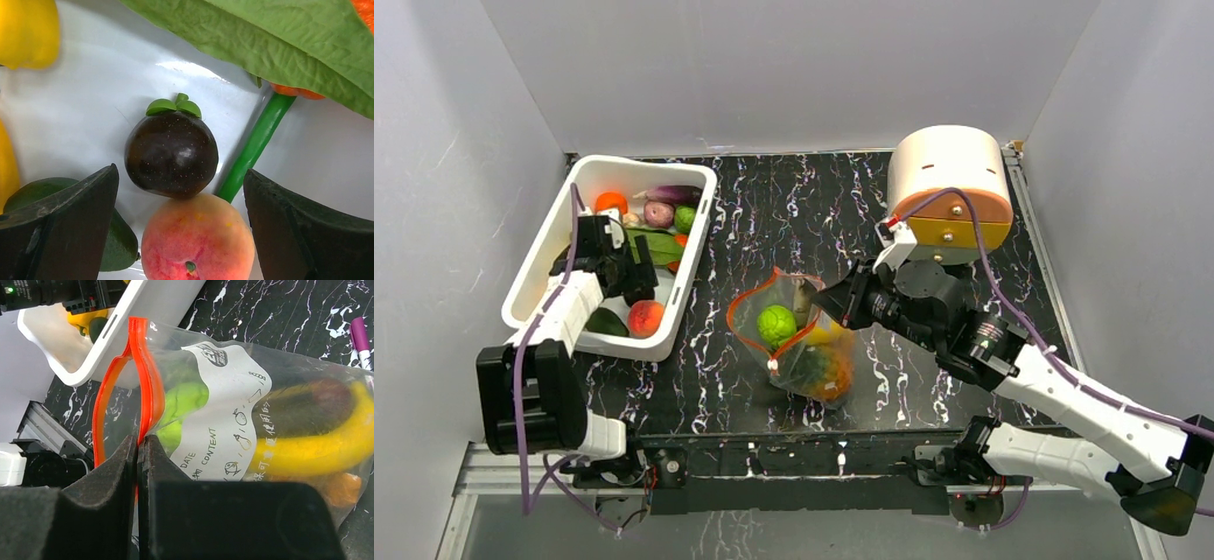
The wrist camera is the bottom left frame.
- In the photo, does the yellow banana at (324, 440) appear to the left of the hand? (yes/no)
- no
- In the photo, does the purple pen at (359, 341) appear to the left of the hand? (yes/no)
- no
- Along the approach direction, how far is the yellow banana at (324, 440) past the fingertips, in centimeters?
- about 3.8 cm
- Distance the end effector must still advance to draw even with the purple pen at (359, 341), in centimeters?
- about 17.6 cm
